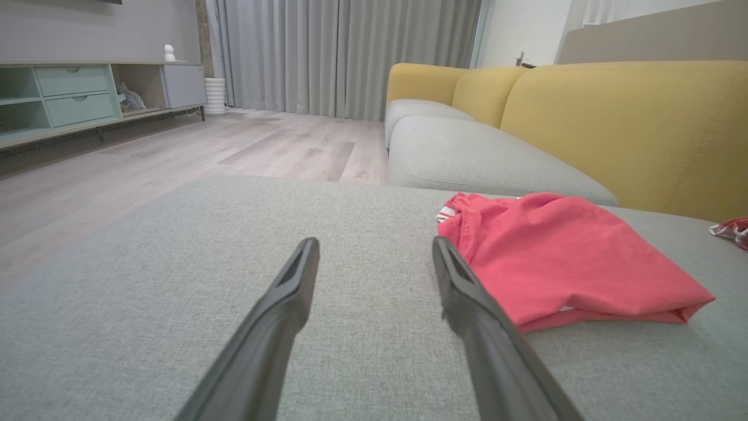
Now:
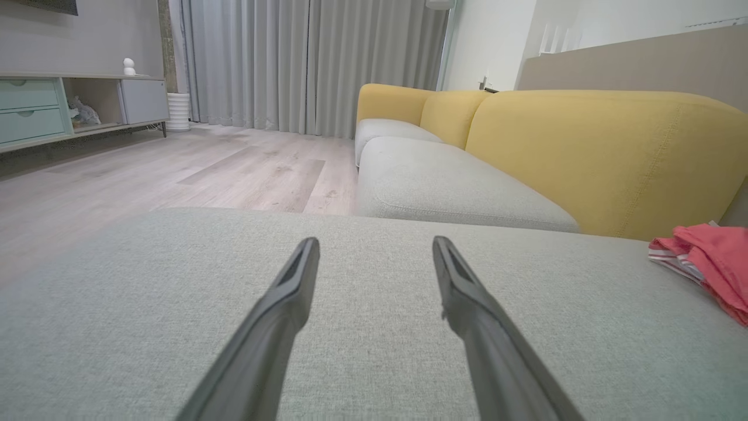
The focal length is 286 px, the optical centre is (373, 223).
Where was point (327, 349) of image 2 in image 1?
[373, 285]
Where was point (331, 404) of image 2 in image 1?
[379, 325]
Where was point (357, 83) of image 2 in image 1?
[388, 65]
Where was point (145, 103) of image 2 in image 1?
[185, 88]
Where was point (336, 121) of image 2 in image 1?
[365, 104]
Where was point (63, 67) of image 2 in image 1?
[110, 54]
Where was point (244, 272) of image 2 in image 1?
[295, 224]
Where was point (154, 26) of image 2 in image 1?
[191, 12]
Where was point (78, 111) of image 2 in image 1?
[125, 96]
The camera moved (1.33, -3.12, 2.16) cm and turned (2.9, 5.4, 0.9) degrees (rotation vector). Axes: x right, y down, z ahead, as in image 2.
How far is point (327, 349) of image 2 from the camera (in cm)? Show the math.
Match in image 1: (373, 285)
Lens distortion: small
Corrected for the turn = (373, 285) rotated by (-2.9, -5.4, -0.9) degrees = (347, 301)
Disparity in y = 301 - 349 = -48 px
Pixels from centre = 301 - 223 = 78 px
Depth = (focal length * move down - pixels from centre * move ahead) / disparity = (286 * (-3.12) - 78 * 2.16) / (-48) = (-892.32 - 168.48) / (-48) = -1060.8 / (-48) = 22.1 cm
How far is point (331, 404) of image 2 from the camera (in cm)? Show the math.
Match in image 1: (379, 325)
Lens distortion: small
Corrected for the turn = (379, 325) rotated by (-2.9, -5.4, -0.9) degrees = (354, 342)
Disparity in y = 342 - 404 = -62 px
Pixels from centre = 342 - 223 = 119 px
Depth = (focal length * move down - pixels from centre * move ahead) / disparity = (286 * (-3.12) - 119 * 2.16) / (-62) = (-892.32 - 257.04) / (-62) = -1149.36 / (-62) = 18.5 cm
